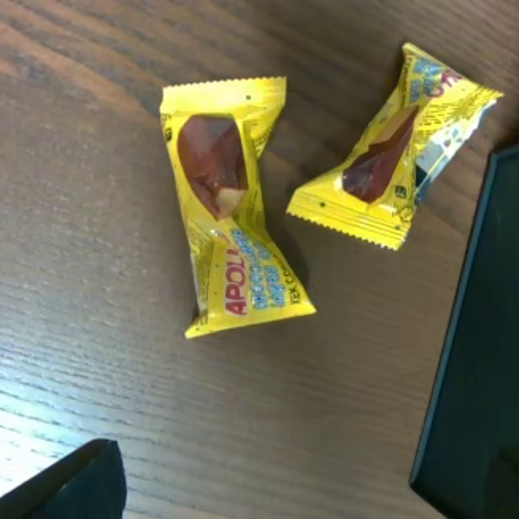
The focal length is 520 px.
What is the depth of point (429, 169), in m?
0.263
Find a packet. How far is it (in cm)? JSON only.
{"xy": [218, 113], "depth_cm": 21.2}
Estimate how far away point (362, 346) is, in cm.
25.5
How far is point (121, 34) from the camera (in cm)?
22.1
